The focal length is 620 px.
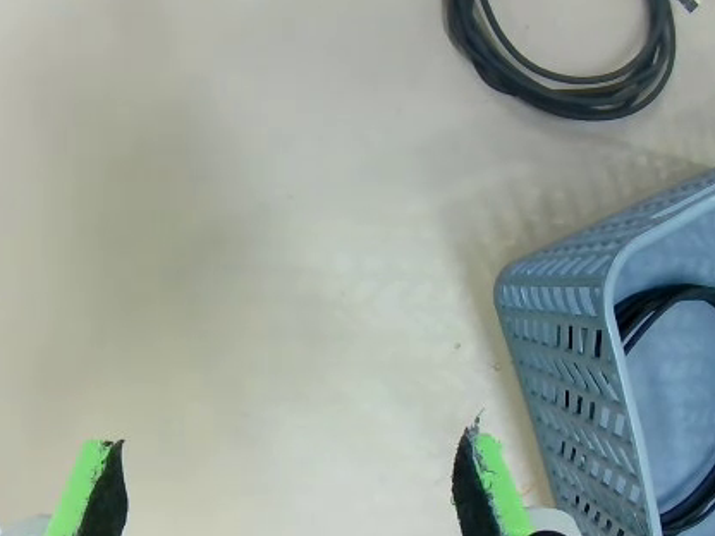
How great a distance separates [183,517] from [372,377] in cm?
12.8

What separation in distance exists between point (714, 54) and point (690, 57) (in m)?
0.026

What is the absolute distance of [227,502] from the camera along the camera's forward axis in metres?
0.313

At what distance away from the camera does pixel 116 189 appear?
29.8cm

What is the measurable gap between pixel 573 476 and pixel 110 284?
260 mm

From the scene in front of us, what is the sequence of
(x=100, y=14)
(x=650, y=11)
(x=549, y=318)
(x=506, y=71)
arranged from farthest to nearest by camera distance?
(x=650, y=11) > (x=506, y=71) > (x=100, y=14) > (x=549, y=318)

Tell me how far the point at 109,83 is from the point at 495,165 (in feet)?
0.700

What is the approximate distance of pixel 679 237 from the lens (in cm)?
36.1

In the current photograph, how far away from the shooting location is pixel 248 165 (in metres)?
0.311

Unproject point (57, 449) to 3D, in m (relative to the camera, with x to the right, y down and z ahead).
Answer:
(-0.158, 0.097, 0.294)

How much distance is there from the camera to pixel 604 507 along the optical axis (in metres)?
0.268

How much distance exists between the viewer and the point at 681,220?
8.83 inches

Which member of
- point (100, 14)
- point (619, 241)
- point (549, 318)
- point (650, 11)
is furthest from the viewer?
point (650, 11)

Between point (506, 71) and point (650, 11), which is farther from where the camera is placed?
point (650, 11)

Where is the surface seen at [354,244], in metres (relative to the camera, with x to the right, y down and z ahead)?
(-0.001, -0.012, 0.323)

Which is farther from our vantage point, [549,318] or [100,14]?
[100,14]

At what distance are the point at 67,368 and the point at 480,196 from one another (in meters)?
0.239

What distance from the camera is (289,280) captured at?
1.038 feet

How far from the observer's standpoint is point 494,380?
34.0cm

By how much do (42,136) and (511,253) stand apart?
0.261m

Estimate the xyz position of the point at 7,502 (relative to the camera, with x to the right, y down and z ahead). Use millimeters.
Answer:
(-191, 131, 288)

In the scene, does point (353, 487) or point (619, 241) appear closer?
point (619, 241)

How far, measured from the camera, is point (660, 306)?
344 mm
